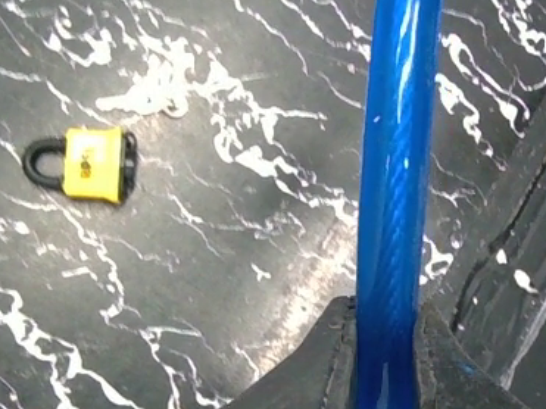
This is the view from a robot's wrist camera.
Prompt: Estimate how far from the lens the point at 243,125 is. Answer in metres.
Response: Roughly 0.504 metres

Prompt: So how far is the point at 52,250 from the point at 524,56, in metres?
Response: Roughly 0.429 metres

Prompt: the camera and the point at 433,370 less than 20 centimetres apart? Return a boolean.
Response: True

